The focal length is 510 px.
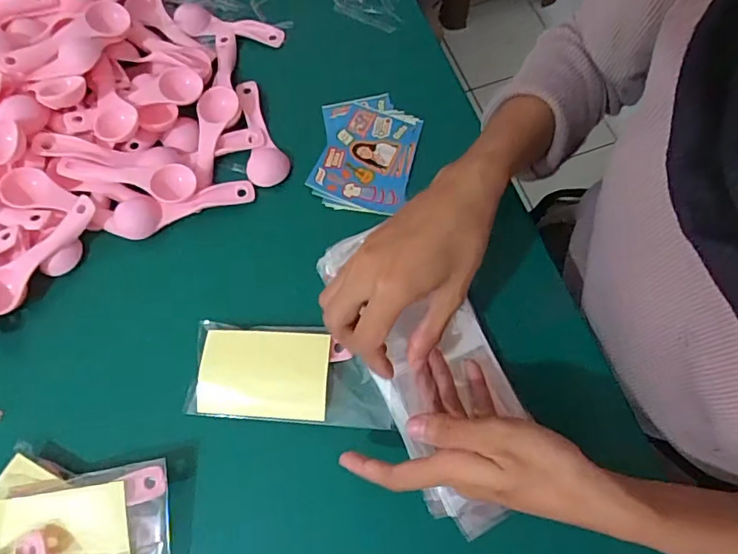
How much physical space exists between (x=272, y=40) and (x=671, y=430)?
0.454 meters

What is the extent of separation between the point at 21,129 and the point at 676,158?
1.456 ft

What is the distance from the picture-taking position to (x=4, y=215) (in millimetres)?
400

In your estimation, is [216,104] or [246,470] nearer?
[246,470]

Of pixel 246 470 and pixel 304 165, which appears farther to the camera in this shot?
pixel 304 165

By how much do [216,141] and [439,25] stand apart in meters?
1.142

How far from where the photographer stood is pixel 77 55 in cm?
41.2

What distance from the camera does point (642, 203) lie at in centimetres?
28.3

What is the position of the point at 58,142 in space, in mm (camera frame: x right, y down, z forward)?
(-248, -107, 405)

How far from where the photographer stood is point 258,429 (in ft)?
1.160

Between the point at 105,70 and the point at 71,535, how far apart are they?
37.4 cm

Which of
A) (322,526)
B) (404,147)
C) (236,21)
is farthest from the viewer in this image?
(236,21)

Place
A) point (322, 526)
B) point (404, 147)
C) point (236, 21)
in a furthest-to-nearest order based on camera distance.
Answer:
point (236, 21), point (404, 147), point (322, 526)

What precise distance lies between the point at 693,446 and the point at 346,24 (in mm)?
437

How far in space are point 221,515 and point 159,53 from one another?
14.88 inches

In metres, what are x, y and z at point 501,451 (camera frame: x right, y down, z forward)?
(0.070, 0.092, 0.267)

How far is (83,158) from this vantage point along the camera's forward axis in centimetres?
41.0

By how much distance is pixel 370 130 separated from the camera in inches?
16.93

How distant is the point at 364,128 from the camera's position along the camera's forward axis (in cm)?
43.1

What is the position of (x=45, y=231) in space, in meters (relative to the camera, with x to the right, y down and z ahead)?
(-0.258, -0.036, 0.404)

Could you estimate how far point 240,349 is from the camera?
0.367 m

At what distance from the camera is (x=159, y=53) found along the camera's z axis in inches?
17.33

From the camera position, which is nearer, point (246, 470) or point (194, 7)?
point (246, 470)
